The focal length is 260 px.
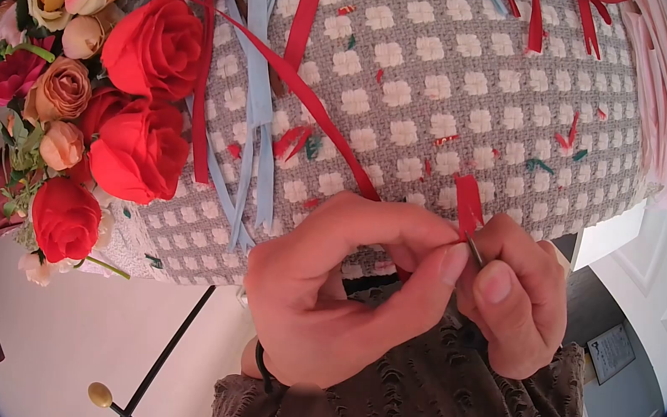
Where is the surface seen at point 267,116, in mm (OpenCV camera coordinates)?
(-33, -45, 119)

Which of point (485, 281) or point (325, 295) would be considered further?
point (325, 295)

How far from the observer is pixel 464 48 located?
3.76 inches

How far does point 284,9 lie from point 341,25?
3.1cm

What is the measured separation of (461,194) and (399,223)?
0.077 ft

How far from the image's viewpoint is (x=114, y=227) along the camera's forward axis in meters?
0.191

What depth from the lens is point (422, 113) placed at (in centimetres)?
11.5

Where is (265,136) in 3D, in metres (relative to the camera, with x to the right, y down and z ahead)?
(-0.034, -0.036, 0.125)

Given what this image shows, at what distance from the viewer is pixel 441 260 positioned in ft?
0.272

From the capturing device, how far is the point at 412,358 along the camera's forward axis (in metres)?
0.233

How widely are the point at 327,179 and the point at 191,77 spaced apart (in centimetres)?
9.3

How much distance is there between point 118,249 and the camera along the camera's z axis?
0.674ft

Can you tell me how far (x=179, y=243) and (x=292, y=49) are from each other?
0.159 m

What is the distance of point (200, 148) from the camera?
0.131 meters

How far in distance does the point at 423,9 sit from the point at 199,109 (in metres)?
0.127

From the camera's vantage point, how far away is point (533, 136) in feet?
0.350

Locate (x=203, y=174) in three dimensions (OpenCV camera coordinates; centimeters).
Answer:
(-7.6, -1.9, 13.7)

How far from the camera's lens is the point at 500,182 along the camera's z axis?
12.2 cm

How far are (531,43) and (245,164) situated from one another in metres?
0.168
